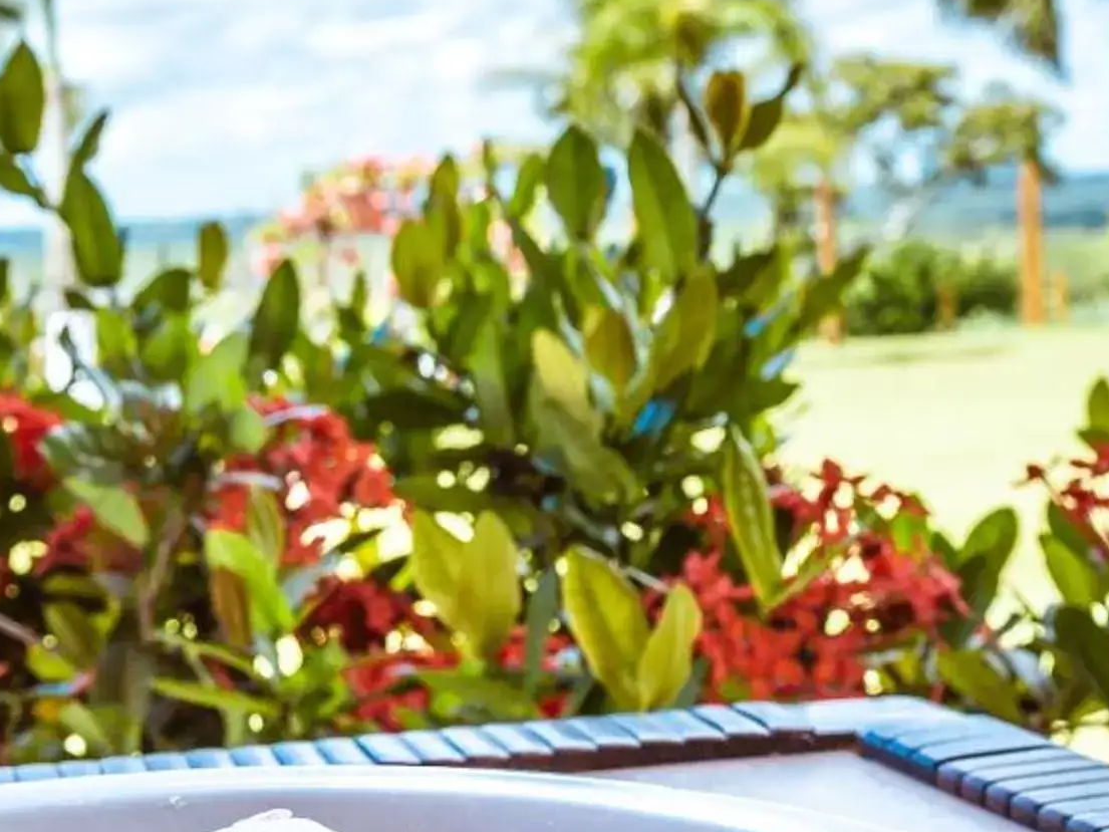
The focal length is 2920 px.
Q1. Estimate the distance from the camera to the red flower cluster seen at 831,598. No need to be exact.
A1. Approximately 1.4 m.

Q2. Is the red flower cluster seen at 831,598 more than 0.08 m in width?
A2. Yes.

